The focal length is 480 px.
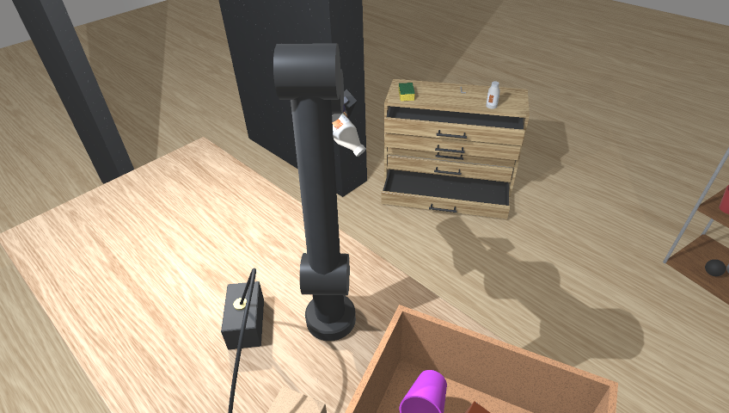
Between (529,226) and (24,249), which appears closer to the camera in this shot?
(24,249)

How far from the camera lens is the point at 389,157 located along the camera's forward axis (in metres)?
2.292

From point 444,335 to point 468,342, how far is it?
43 mm

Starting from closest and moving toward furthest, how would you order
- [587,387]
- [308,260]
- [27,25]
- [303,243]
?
[587,387]
[308,260]
[303,243]
[27,25]

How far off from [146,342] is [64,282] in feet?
1.027

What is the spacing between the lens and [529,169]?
246.0 centimetres

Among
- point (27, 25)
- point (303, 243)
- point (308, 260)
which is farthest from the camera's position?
point (27, 25)

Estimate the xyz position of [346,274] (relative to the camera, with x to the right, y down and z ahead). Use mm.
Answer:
(-36, 131, 934)

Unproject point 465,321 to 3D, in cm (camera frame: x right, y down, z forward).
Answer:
(22.6, 25.6, 107.4)

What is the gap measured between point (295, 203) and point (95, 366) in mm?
629

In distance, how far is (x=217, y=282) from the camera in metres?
1.175

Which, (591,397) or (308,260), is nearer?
(591,397)

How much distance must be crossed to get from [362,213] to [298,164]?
56.16 inches

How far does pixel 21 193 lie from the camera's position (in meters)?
2.420

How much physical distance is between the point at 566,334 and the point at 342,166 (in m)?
1.157

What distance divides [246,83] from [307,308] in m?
1.682

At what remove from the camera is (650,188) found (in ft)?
7.645

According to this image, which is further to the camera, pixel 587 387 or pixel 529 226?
pixel 529 226

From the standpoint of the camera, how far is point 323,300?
38.79 inches

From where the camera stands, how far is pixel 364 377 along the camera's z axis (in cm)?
79.3

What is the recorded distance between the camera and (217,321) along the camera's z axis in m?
1.090

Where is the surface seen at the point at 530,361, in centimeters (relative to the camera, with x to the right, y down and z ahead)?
(28.4, 26.5, 82.0)

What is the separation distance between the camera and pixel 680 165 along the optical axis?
8.059 feet
